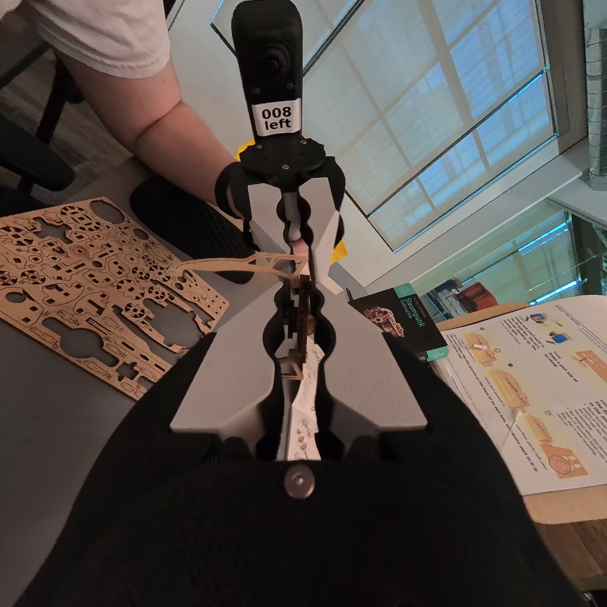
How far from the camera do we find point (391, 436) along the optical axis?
62mm

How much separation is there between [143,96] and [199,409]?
391mm

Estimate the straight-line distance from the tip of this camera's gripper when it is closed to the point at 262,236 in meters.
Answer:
0.047

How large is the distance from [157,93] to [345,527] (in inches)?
17.05

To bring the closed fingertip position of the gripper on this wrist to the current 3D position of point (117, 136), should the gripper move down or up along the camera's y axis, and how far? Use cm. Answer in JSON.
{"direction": "up", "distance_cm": 20.8}

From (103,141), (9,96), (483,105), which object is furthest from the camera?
(483,105)

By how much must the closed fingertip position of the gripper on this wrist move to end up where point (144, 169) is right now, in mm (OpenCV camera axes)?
(-225, -177, 210)

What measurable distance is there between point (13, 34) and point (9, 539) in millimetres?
1720

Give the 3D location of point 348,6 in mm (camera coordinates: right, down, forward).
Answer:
(361, -2362, 2025)

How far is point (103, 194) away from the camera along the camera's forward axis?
285 millimetres

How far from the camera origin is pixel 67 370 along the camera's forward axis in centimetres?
17.6

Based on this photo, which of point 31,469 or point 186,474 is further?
point 31,469

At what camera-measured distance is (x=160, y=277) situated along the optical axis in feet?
0.909

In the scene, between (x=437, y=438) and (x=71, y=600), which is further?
(x=437, y=438)

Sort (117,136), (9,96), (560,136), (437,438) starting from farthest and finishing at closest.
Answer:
(560,136)
(9,96)
(117,136)
(437,438)

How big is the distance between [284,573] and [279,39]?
0.240 meters

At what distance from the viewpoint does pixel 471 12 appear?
6.955ft

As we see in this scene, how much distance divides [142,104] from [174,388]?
0.385 metres

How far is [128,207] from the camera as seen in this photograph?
0.303 m

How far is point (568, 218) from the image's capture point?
352.8cm

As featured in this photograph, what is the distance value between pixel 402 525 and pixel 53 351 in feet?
0.758

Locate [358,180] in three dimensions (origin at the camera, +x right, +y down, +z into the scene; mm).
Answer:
(632, -1415, 2934)

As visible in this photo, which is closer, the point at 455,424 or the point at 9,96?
the point at 455,424

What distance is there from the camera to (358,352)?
8.6 cm

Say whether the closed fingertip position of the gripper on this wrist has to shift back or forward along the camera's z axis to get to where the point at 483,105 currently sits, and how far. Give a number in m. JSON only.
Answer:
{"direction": "forward", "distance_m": 2.422}

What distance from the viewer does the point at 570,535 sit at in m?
1.703

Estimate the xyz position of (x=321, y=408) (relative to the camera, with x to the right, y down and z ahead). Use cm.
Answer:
(0.5, 3.1, 7.6)
